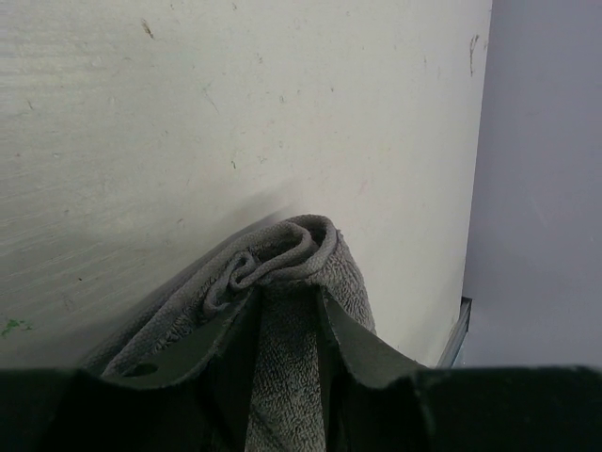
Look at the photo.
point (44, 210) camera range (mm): 93
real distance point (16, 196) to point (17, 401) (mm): 76
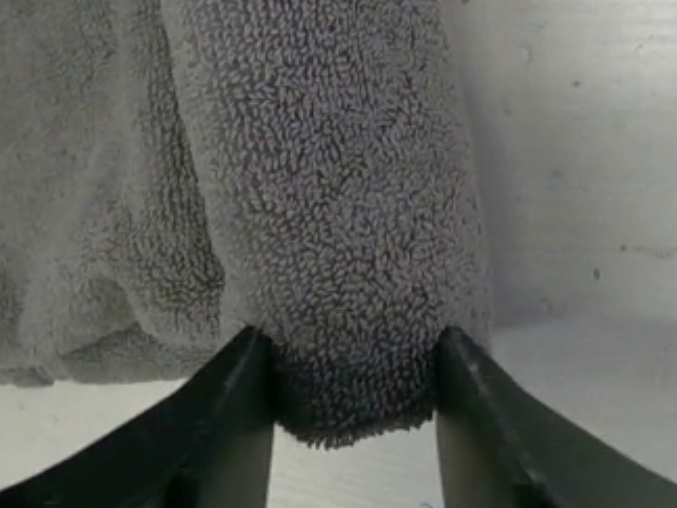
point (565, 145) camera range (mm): 180
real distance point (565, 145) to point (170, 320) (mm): 95
